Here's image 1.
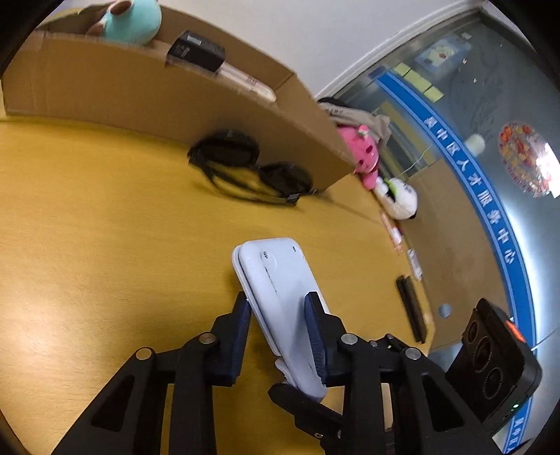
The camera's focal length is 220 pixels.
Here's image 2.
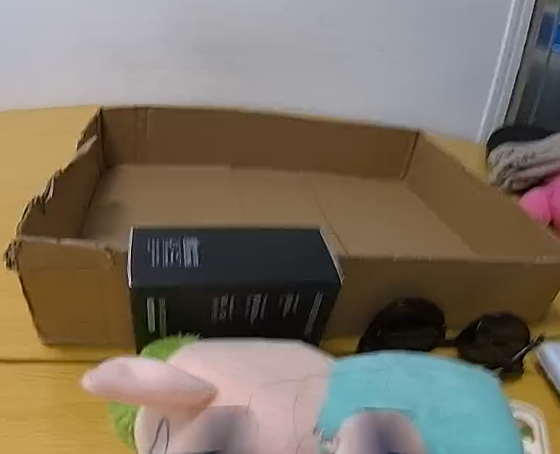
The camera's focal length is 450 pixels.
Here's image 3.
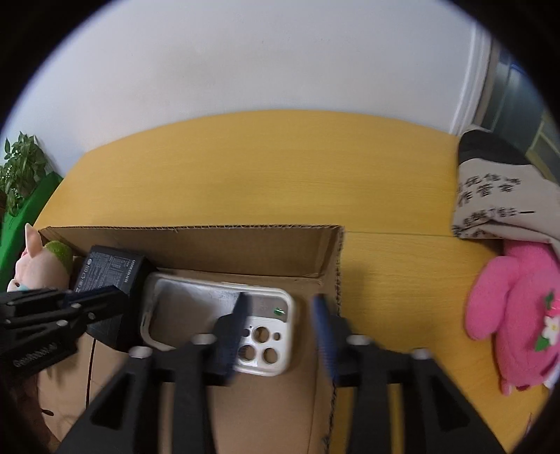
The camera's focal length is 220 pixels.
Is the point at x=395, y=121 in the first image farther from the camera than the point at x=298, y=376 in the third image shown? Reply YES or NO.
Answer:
YES
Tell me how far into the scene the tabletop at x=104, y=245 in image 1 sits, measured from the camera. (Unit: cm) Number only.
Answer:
10.2
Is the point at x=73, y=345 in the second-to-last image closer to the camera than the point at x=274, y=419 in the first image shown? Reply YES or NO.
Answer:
NO
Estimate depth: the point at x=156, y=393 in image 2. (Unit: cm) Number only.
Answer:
13.7
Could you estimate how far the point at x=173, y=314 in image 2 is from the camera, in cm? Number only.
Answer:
19.8
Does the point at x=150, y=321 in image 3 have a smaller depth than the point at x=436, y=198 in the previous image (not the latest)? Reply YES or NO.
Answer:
YES
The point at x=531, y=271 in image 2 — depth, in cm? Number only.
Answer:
30.4
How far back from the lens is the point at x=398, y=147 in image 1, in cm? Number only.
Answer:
77.6
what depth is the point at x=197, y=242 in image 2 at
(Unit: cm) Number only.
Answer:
21.5
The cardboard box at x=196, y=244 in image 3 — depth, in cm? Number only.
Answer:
17.1
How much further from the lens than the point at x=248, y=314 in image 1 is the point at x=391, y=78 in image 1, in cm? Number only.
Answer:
64.2
